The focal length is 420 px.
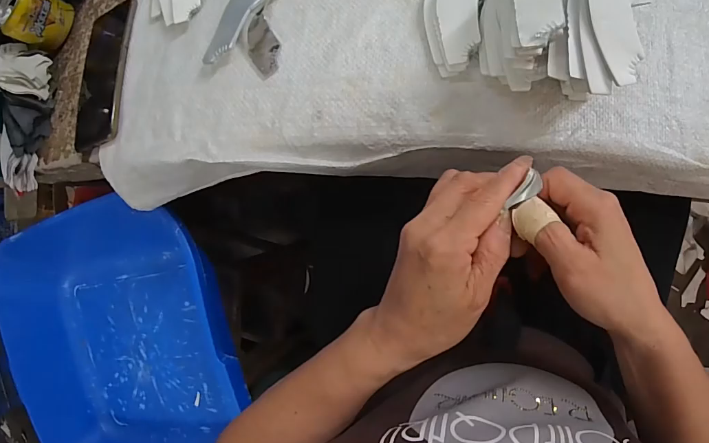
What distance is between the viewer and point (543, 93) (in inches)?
11.23

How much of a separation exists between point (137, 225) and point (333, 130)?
50.1 centimetres

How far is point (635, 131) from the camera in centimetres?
26.5

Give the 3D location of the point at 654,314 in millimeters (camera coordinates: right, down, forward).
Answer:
(163, 52, 186)

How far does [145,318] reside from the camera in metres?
0.680

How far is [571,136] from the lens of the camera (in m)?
0.278

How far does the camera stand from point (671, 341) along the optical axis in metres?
0.186

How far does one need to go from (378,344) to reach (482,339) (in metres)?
0.149

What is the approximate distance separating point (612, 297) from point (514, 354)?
17.3 cm

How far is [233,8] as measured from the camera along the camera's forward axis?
344mm

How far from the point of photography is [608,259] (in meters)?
0.189

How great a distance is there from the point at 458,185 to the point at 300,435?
0.189 meters

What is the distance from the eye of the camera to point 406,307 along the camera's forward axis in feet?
0.762

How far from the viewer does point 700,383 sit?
18.6 cm

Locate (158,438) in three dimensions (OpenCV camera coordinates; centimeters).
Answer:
(-41.5, 40.2, 69.0)

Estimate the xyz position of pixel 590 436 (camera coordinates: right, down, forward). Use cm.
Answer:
(13.2, 12.9, 19.6)
